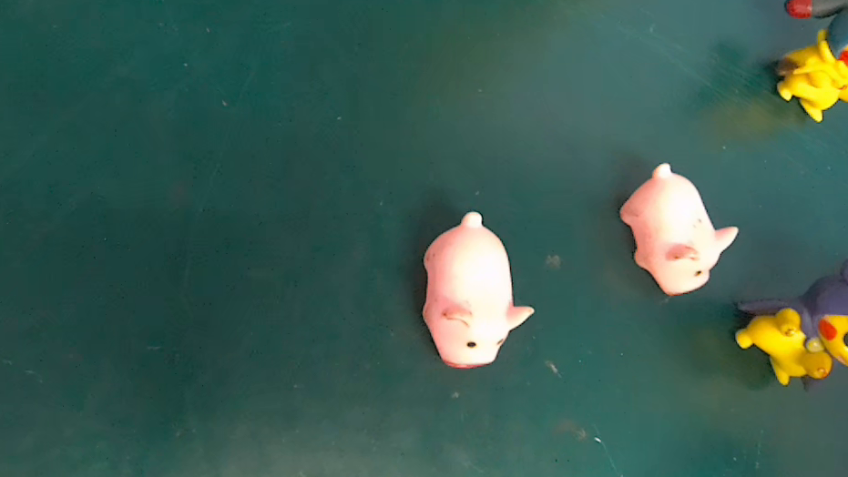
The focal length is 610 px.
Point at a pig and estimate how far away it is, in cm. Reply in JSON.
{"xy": [467, 295], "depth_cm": 20.6}
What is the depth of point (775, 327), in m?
0.25
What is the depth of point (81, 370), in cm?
18.2
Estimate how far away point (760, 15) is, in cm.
32.3
